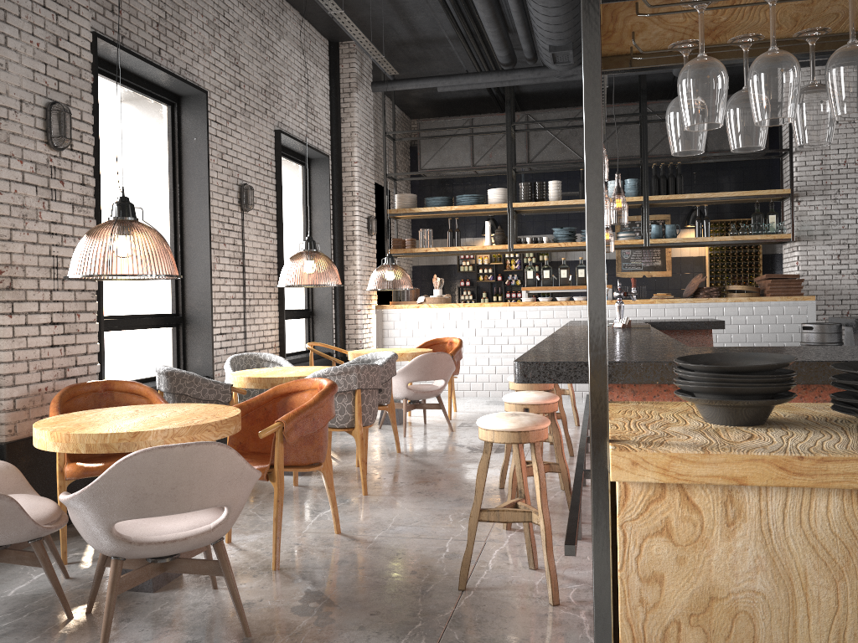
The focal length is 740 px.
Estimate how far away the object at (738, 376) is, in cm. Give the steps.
Edge pixels: (676, 374), (795, 376)
True size ~ 26.9 cm
Size in the image = sqrt((795 - 676)**2 + (376 - 374)**2) = 119 px
Depth = focal length * true size / size in the image = 740 * 26.9 / 119 = 167.3 cm
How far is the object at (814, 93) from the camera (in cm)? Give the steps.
Edge pixels: (814, 28), (814, 146)
True size ~ 28.2 cm
Size in the image = 146 - 28 = 118 px
Depth = focal length * true size / size in the image = 740 * 28.2 / 118 = 176.8 cm
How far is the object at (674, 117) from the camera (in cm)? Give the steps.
Edge pixels: (678, 40), (689, 156)
True size ~ 28.7 cm
Size in the image = sqrt((689 - 678)**2 + (156 - 40)**2) = 117 px
Depth = focal length * true size / size in the image = 740 * 28.7 / 117 = 181.5 cm
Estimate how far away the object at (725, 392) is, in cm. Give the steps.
Edge pixels: (677, 389), (793, 393)
True size ~ 26.2 cm
Size in the image = sqrt((793 - 677)**2 + (393 - 389)**2) = 116 px
Depth = focal length * true size / size in the image = 740 * 26.2 / 116 = 167.1 cm
